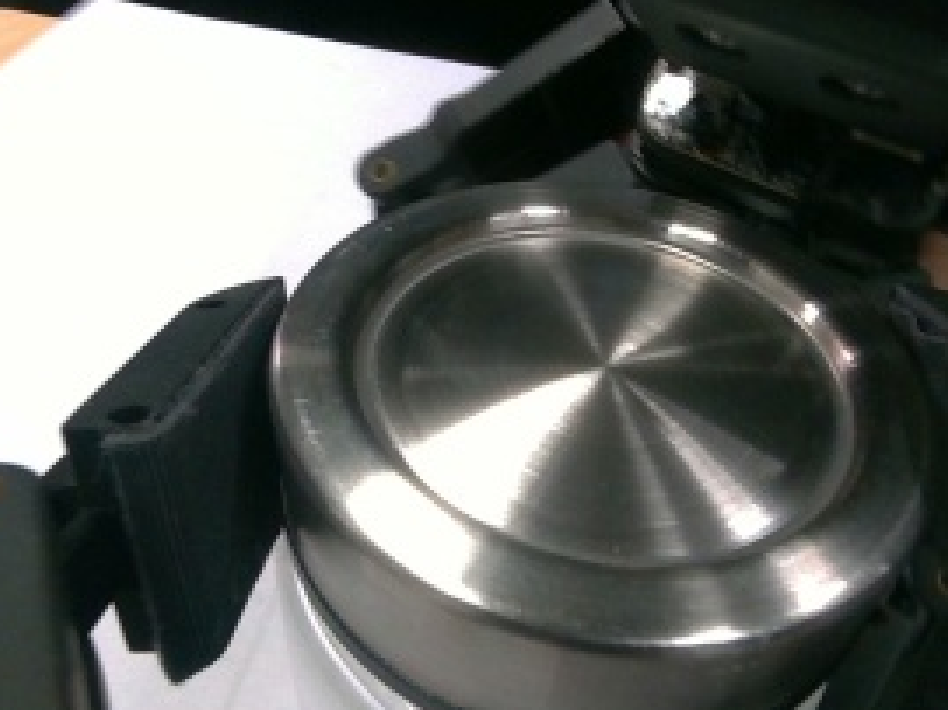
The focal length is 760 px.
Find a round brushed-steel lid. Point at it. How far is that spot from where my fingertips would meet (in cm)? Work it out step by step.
Where the fingertips would meet: pixel (569, 366), depth ≈ 10.8 cm
Round brushed-steel lid: pixel (599, 410), depth ≈ 7.9 cm
Forward = object depth − fingertip depth = 7.9 − 10.8 = -2.9 cm
Right of the fingertips ≈ 0.2 cm
Down from the fingertips ≈ 0.6 cm
Total distance = √(forward² + right² + down²) = √((-2.9)² + 0.2² + 0.6²) = 3.0 cm
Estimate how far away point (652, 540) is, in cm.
7.0
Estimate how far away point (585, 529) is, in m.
0.070
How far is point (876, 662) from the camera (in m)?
0.103
